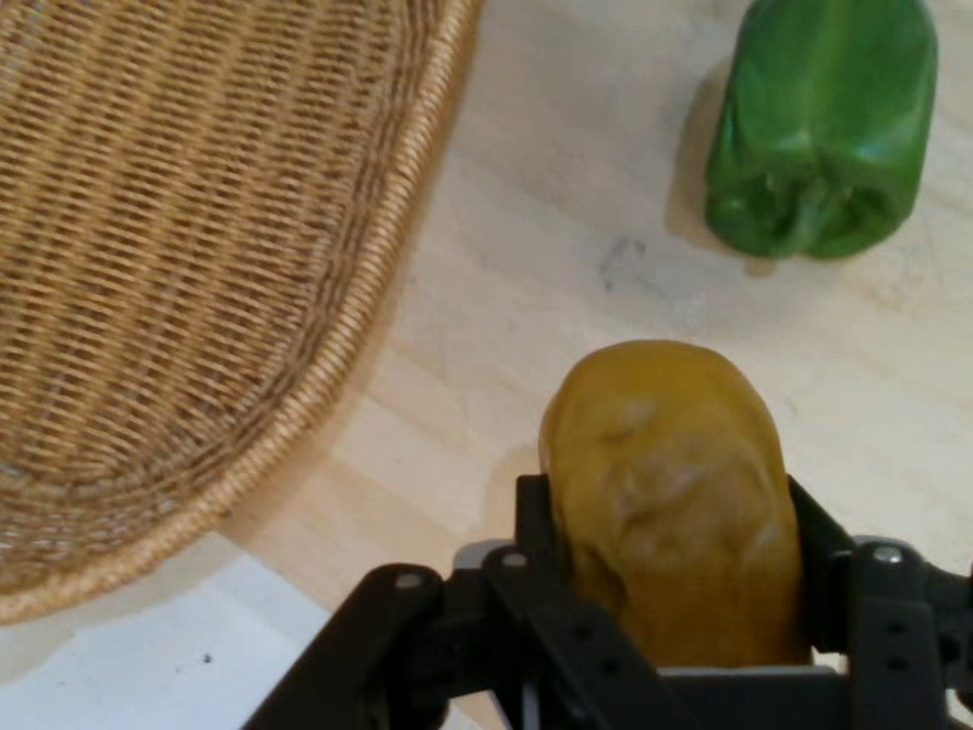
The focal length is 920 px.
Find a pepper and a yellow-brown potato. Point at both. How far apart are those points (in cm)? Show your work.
Pepper: pixel (821, 130), depth: about 26.6 cm
Yellow-brown potato: pixel (669, 496), depth: about 15.2 cm
Difference across the image: about 11.1 cm
Depth difference = 26.6 - 15.2 = 11.4 cm
Straight-line distance = sqrt(difference across the image^2 + depth difference^2) = sqrt(11.1^2 + 11.4^2) = 15.9 cm
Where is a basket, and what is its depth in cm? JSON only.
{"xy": [183, 272], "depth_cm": 34.5}
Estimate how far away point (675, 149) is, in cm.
33.8
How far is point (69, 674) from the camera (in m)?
0.329
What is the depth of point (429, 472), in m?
0.322
